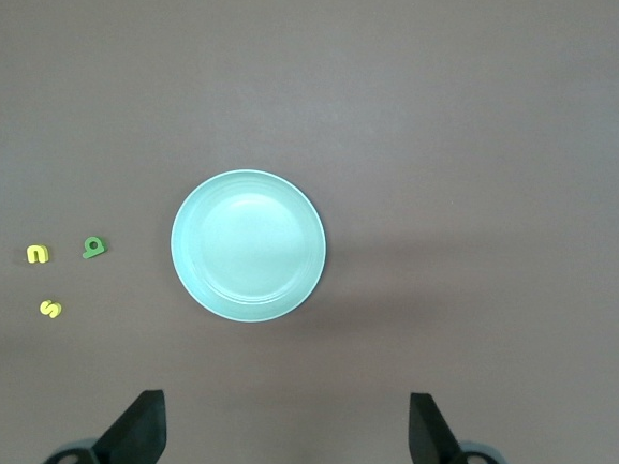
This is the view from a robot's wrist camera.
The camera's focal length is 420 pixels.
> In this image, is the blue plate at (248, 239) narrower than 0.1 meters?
no
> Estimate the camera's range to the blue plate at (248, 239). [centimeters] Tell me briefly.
Along the camera's viewing axis, the blue plate at (248, 239) is 55.2 centimeters out.
